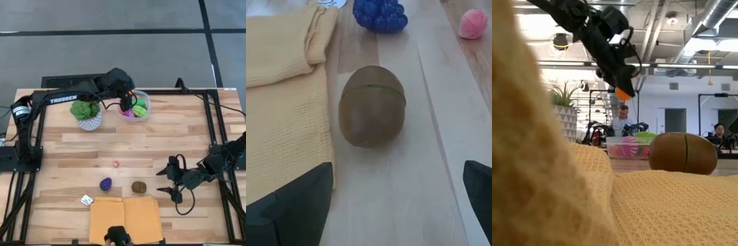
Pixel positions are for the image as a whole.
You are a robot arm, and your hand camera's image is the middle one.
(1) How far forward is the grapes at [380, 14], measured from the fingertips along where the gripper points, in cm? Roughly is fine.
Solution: 19 centimetres
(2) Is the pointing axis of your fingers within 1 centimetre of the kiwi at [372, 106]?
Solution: no
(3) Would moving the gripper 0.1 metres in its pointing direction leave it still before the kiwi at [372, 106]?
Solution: no
